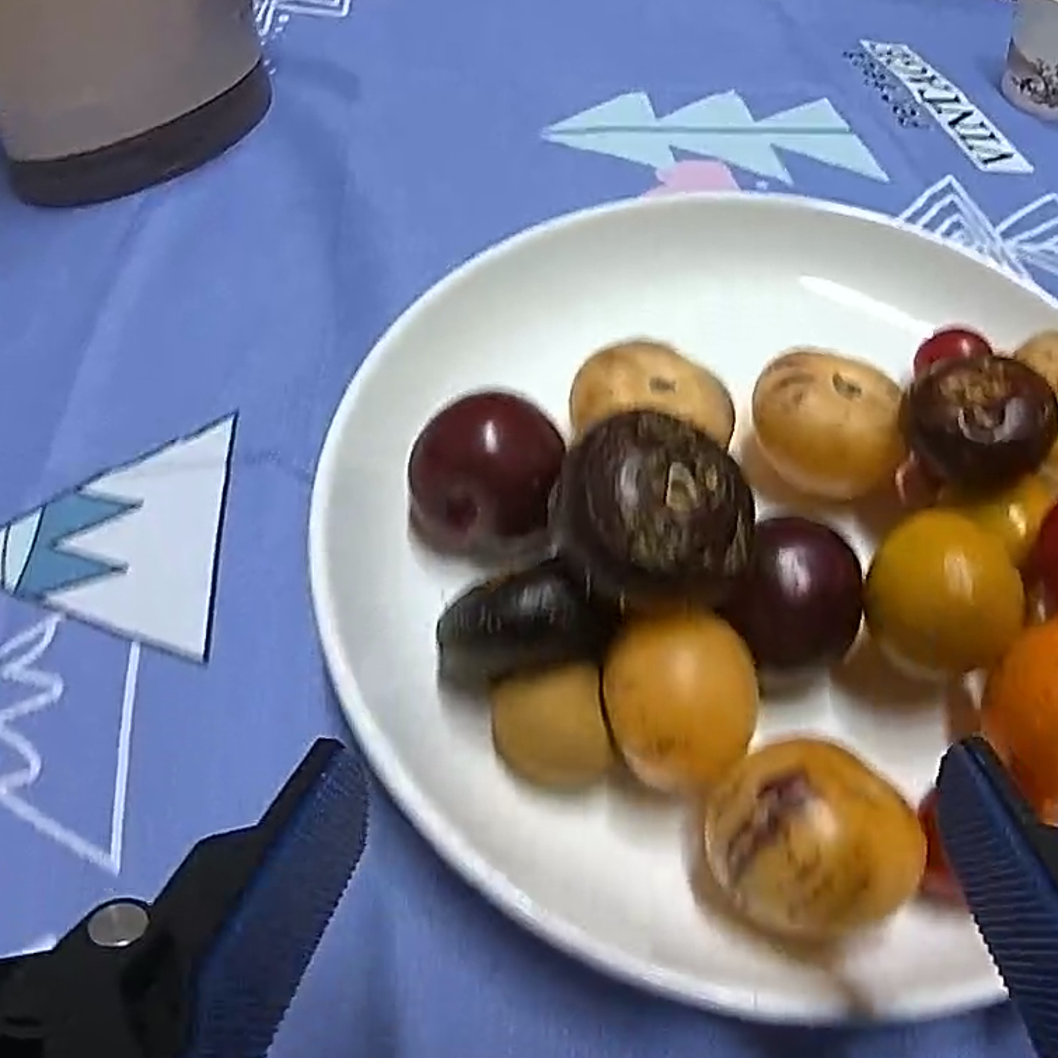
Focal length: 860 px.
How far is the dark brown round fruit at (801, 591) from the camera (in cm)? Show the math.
Physical size ≈ 3.5 cm
Edge pixels: (770, 671), (827, 526)
Size in pixels = sqrt((827 - 770)^2 + (671 - 526)^2) = 156 px
Depth = focal length * physical size / size in pixels = 860 * 3.5 / 156 = 19.3 cm
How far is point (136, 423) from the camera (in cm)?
25.6
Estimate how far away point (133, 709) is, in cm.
19.6
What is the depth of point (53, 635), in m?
0.205
